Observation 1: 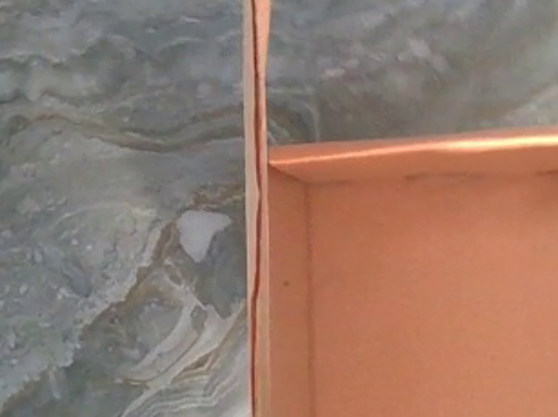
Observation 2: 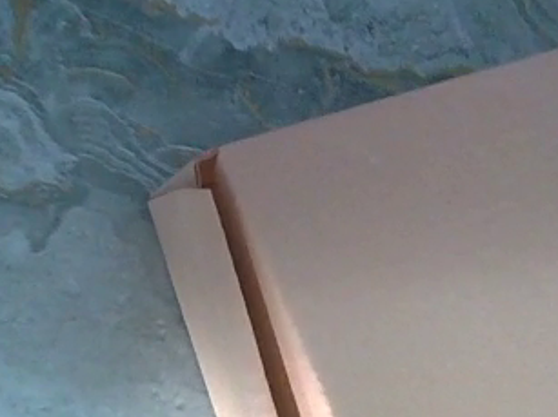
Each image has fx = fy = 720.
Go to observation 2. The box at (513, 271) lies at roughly 0.145m from the camera.
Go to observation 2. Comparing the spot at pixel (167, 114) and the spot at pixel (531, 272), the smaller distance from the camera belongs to the spot at pixel (531, 272).
